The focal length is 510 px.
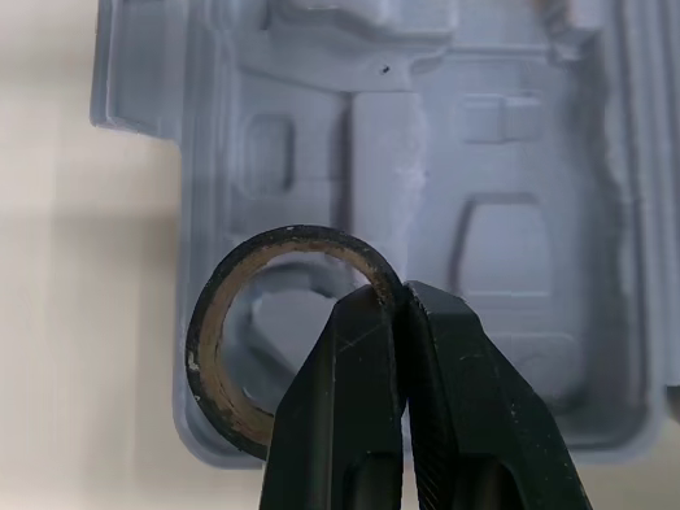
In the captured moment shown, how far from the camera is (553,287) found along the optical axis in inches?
5.42

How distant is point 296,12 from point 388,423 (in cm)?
12.6

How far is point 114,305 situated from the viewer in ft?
0.466

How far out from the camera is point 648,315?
129mm

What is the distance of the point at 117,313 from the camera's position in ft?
0.465

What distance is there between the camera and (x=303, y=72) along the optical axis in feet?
0.476

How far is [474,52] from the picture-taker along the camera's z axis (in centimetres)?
14.7

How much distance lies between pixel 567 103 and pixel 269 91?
8.6cm

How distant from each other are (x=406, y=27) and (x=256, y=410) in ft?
0.372

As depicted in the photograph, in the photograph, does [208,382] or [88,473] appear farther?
[88,473]

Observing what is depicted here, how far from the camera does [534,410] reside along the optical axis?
6.3 centimetres

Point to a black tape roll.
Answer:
(222, 339)

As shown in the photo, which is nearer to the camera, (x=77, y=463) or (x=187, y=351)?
(x=187, y=351)

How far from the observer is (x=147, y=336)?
0.140 m

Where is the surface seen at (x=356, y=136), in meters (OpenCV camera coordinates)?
(0.004, -0.033, 0.142)

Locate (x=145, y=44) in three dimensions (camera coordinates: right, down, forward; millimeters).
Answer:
(-50, -54, 130)

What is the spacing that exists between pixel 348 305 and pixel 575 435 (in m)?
0.082
